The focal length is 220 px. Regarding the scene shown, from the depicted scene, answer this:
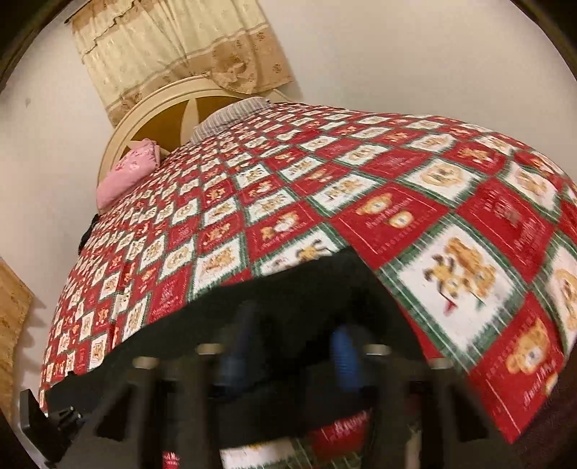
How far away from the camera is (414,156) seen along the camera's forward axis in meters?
0.28

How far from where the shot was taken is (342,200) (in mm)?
268

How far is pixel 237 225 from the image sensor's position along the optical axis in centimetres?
35.8

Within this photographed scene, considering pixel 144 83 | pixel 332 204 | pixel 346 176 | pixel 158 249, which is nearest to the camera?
pixel 332 204

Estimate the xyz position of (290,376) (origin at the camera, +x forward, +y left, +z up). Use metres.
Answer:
(0.139, 0.000, -0.092)

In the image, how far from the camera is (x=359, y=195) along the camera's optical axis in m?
0.26

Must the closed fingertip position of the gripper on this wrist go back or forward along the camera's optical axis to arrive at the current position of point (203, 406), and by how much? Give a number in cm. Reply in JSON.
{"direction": "back", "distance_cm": 8.1}

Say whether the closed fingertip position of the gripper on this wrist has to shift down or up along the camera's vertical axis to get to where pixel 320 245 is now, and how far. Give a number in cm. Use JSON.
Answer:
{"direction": "up", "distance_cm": 3.8}

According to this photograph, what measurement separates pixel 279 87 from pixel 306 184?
5.607ft

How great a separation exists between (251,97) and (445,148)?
1.72m

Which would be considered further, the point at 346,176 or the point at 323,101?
the point at 323,101

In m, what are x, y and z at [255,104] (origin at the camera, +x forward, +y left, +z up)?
(1.330, 0.251, 1.011)

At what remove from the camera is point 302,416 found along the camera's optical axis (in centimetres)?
11.8

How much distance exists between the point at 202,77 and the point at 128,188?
3.443ft

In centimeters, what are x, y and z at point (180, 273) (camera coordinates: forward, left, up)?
(32.1, 17.5, -4.1)

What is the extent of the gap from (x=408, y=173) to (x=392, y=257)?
0.492ft

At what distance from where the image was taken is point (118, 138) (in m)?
1.30

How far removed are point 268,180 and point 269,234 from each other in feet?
0.74

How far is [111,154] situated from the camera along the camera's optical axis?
4.414ft

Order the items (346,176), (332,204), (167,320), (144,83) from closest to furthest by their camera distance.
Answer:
(167,320)
(332,204)
(346,176)
(144,83)

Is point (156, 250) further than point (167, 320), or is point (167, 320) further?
point (156, 250)

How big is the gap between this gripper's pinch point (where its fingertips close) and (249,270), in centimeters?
12.1

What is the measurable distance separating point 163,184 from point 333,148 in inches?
31.58

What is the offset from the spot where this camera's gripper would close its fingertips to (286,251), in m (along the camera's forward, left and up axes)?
(0.108, 0.007, 0.032)

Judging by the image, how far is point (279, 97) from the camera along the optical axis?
1573 millimetres

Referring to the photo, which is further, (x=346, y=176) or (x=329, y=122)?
(x=329, y=122)

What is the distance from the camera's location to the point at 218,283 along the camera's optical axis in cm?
25.0
